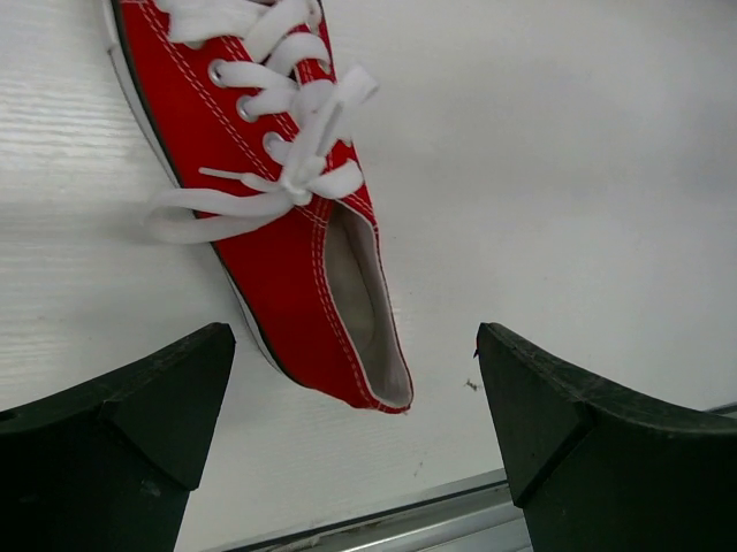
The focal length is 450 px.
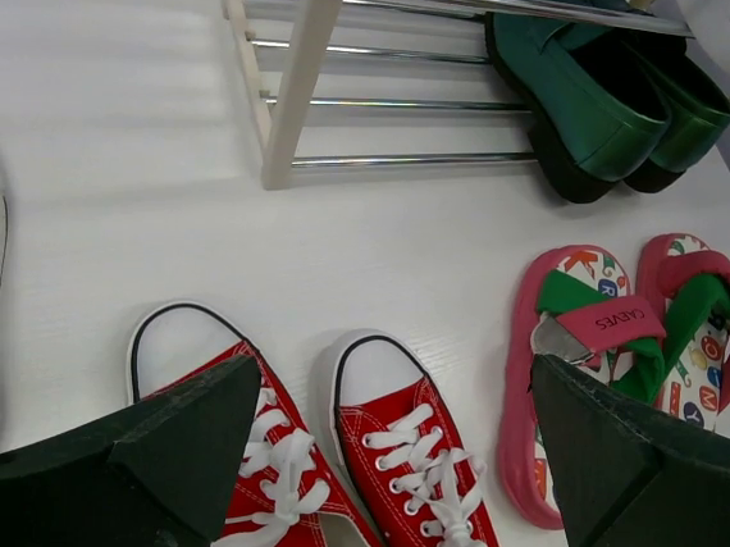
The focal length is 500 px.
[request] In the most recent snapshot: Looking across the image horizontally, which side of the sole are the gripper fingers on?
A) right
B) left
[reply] B
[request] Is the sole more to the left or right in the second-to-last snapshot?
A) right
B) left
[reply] B
